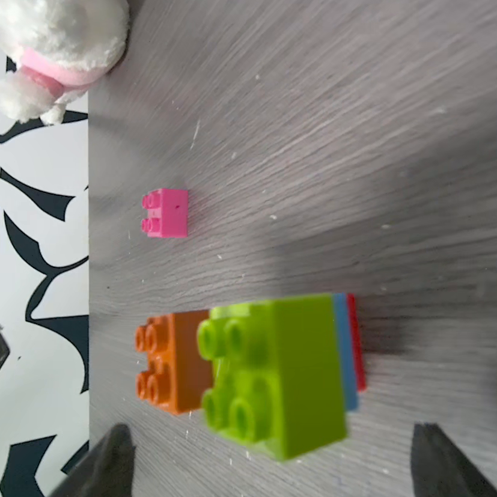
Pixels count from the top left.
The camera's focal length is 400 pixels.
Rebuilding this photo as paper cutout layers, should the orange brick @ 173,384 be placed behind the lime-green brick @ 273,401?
yes

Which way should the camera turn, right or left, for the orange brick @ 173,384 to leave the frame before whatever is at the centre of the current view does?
right

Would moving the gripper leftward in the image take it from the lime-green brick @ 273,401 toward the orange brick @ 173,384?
yes

